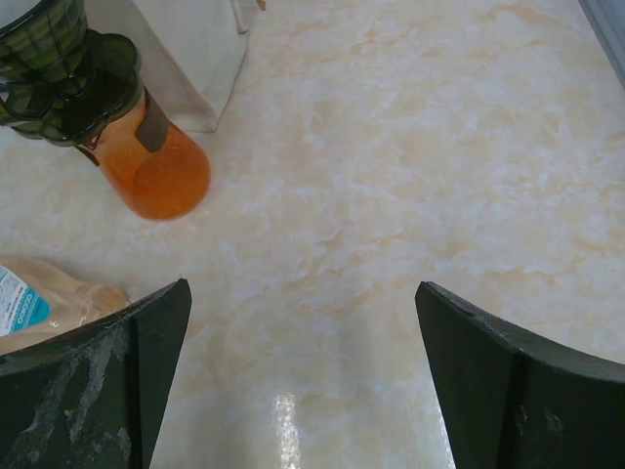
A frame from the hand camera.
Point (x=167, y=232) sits 14.1 inches from the camera.
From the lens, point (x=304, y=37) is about 17.1 inches away.
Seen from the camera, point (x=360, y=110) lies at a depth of 15.1 inches.
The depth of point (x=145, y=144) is 11.4 inches.
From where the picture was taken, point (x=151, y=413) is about 4.4 inches away.
